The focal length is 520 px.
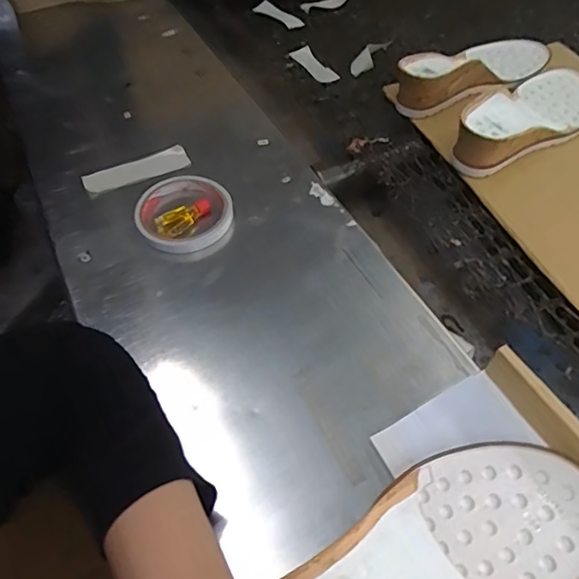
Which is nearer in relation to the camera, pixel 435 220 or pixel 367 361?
pixel 367 361

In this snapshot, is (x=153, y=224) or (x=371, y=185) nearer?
(x=153, y=224)

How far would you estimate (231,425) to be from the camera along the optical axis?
0.38m

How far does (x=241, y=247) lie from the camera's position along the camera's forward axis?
0.48 m

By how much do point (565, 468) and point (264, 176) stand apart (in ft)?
1.18

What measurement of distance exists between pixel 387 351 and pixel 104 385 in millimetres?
227

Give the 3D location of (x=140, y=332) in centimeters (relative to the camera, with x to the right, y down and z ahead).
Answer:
(-12.1, 3.5, 42.1)

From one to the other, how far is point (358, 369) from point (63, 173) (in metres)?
0.37

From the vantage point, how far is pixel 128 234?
1.585ft

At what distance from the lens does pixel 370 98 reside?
2.154ft

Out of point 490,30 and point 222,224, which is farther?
point 490,30

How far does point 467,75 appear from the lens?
59.1cm

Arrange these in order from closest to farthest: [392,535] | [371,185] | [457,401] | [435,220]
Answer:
[392,535]
[457,401]
[435,220]
[371,185]

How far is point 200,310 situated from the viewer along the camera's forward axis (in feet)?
1.42

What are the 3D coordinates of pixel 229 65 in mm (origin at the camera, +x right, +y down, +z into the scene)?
(-92, -341, 759)

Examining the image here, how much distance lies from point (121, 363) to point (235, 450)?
0.12 metres

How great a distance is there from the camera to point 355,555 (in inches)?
11.78

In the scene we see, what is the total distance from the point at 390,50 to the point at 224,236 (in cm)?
42.7

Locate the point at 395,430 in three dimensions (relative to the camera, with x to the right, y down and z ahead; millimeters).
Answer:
(72, 96, 365)

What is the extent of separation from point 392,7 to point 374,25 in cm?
6.4

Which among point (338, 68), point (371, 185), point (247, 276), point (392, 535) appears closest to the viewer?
point (392, 535)

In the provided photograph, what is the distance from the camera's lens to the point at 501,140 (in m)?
0.51

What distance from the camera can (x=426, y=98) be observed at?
58.5 centimetres
